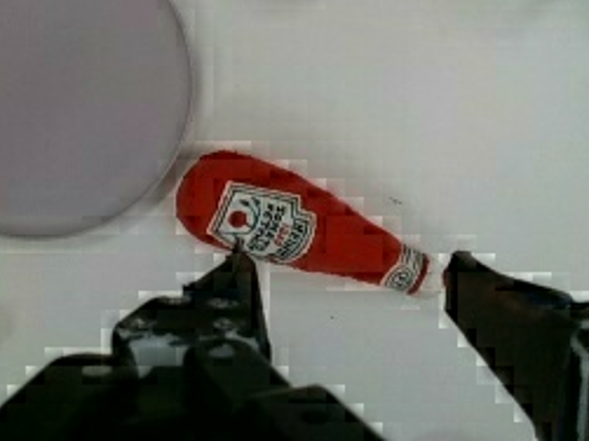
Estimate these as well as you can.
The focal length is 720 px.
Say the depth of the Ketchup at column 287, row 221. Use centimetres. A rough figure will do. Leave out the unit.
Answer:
53
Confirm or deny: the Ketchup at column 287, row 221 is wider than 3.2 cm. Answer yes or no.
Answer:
Yes
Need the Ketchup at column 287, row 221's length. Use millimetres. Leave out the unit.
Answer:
200
